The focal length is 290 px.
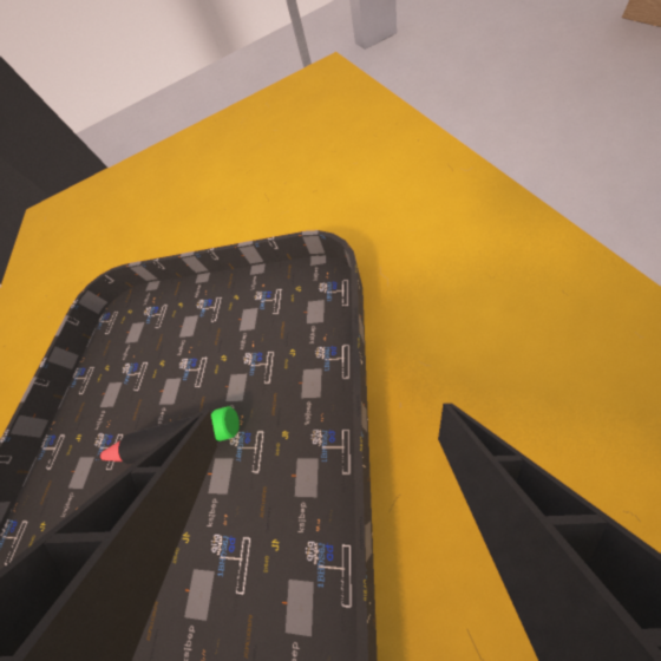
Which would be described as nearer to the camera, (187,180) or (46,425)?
(46,425)

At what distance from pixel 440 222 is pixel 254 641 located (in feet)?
0.873

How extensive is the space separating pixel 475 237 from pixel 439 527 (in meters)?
0.180

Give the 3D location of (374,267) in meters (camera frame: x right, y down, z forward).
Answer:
(0.033, -0.047, 0.213)

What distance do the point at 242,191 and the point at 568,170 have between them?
1.704m

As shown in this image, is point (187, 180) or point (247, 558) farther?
point (187, 180)

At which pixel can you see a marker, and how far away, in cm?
[154,436], 16.9 cm

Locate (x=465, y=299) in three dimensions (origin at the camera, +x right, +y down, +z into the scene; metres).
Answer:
(0.086, -0.020, 0.184)

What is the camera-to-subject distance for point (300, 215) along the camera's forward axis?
26.2cm

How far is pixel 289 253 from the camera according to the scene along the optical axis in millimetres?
228

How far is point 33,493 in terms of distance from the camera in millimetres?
192

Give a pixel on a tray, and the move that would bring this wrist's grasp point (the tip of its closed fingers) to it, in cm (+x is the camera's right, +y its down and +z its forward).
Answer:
(260,482), offset (-3.8, 5.3, 6.4)

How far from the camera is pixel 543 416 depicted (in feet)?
0.473

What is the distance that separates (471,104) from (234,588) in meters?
2.389

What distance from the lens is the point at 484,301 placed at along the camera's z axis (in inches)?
7.08

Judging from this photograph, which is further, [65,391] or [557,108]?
[557,108]

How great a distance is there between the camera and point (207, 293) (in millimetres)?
240

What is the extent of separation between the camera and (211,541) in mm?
152

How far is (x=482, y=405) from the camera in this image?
6.03 inches
